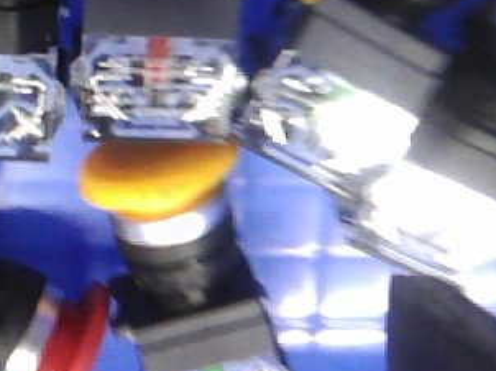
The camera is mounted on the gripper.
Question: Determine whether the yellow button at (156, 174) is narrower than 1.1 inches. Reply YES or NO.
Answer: YES

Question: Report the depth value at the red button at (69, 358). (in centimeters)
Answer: 18.4 centimeters

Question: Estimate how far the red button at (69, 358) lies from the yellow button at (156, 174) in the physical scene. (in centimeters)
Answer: 4.9 centimeters

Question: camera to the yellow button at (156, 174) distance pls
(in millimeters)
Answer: 168 millimeters

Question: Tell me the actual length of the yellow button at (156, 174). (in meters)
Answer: 0.032 meters

